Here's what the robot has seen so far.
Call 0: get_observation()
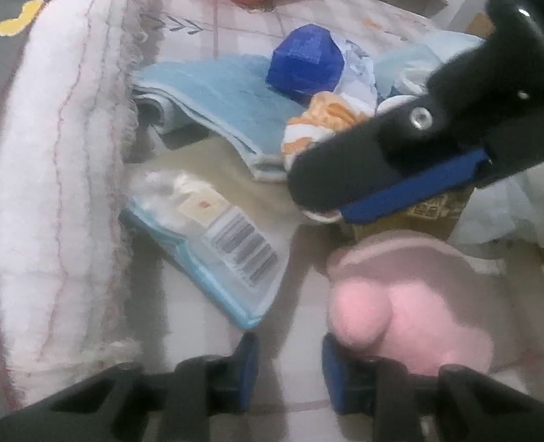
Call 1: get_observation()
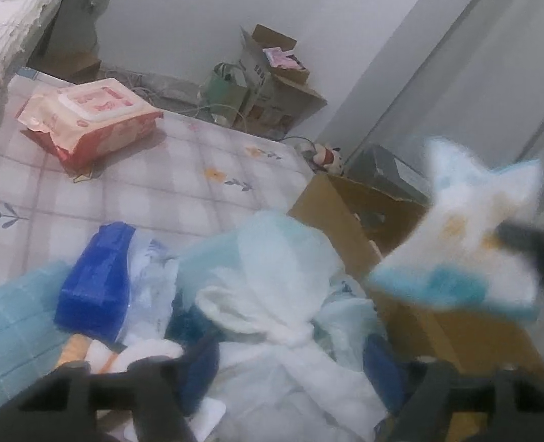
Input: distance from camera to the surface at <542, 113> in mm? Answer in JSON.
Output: {"value_mm": 1232}
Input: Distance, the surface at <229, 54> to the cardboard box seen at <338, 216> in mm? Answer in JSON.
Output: {"value_mm": 1810}
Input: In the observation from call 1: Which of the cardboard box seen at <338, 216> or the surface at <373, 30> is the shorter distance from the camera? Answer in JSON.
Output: {"value": "cardboard box seen at <338, 216>"}
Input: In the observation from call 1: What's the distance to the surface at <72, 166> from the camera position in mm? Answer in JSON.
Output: {"value_mm": 393}
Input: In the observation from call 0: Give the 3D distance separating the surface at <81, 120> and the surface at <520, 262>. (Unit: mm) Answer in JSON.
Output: {"value_mm": 350}
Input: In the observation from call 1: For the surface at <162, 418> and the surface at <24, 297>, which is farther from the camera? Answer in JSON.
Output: {"value": "surface at <24, 297>"}
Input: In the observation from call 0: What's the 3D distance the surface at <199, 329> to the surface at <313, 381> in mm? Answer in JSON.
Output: {"value_mm": 62}
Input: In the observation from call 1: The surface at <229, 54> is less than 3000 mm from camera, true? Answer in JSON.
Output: {"value": true}
